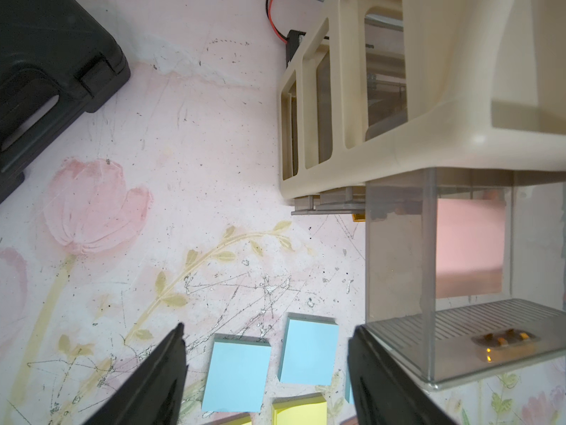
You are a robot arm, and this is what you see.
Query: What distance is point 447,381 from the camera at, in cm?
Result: That's 13.9 cm.
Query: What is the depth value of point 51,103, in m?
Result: Close to 0.247 m.
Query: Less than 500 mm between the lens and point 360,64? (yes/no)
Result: Yes.
